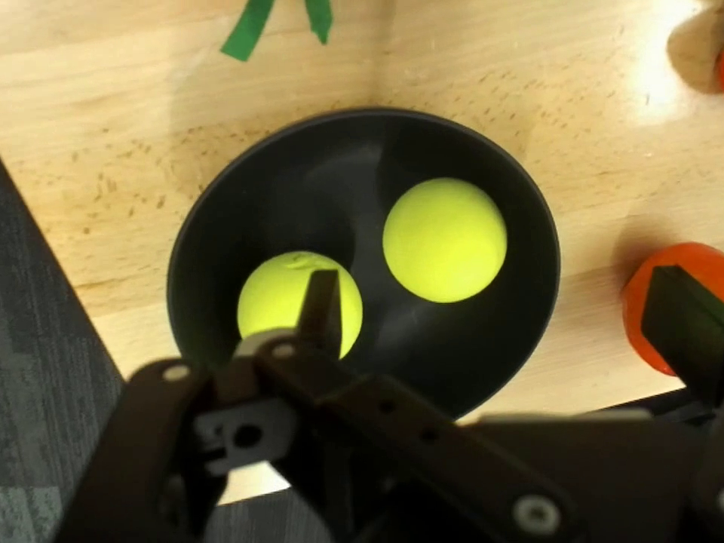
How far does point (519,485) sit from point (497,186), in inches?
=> 7.3 in
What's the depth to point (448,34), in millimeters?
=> 241 mm
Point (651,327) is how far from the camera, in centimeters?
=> 14.7 cm
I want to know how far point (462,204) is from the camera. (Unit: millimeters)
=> 232 mm
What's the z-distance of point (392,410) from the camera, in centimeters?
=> 8.7 cm
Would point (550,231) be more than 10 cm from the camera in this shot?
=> Yep
